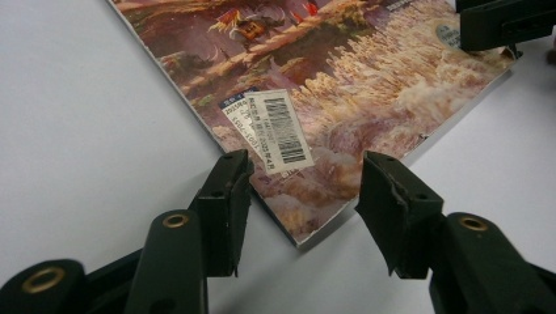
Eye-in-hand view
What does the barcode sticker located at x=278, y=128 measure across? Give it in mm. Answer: 19mm
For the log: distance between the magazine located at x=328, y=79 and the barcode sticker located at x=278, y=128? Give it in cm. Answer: 4.1cm
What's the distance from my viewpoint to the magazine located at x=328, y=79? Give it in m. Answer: 0.140m
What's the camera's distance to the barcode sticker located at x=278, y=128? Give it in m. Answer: 0.121m
